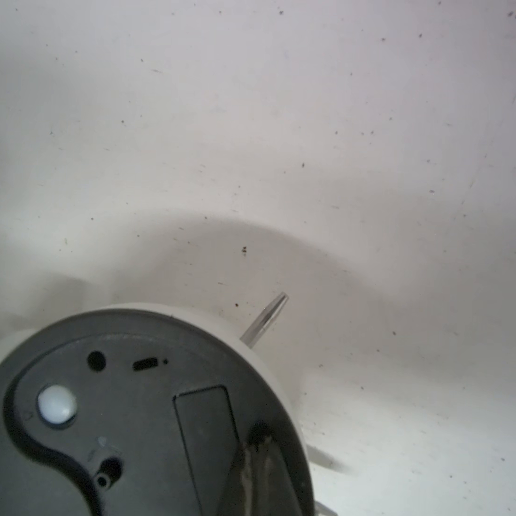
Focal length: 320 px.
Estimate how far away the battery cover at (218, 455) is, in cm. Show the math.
Physical span ~ 1.3 cm
Endpoints: (188, 463), (236, 452)
Span in pixels = sqrt((236 - 188)**2 + (463 - 452)**2) = 49 px
Distance from the camera = focal length * physical span / span in pixels = 320 * 1.3 / 49 = 8.5 cm
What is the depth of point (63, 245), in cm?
13.4
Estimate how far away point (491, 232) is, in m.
0.119
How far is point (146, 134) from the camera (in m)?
0.126
